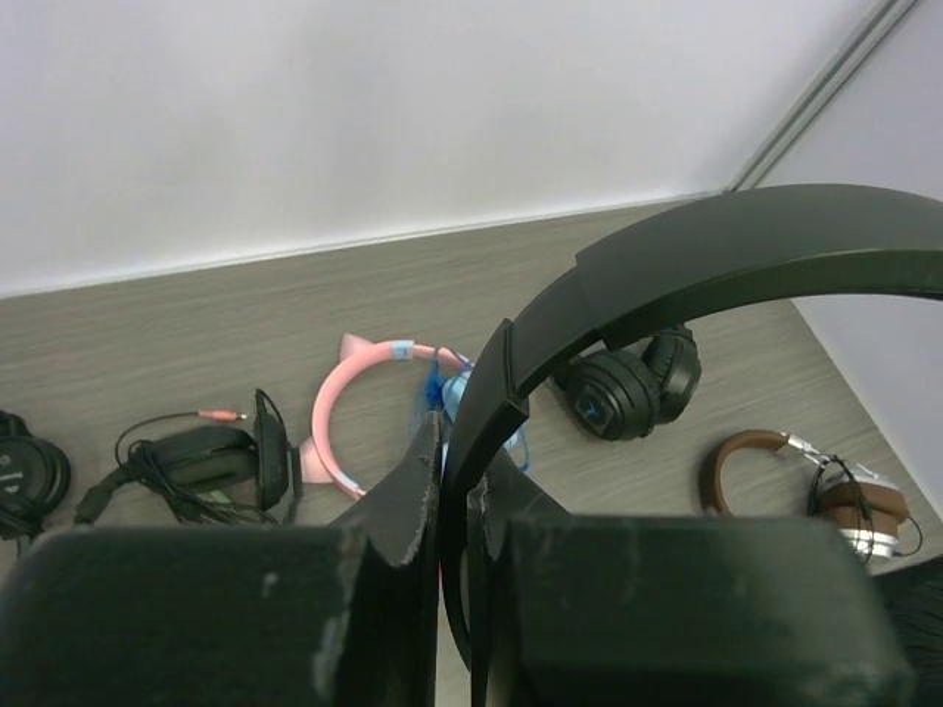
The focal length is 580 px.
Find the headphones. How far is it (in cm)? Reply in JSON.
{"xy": [624, 394], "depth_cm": 57.4}
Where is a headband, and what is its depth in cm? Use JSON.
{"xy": [734, 249], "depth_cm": 7.3}
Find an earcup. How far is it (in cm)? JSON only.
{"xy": [672, 360], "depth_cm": 60.5}
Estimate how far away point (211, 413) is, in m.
0.552
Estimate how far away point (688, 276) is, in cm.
7.3
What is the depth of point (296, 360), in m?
0.612
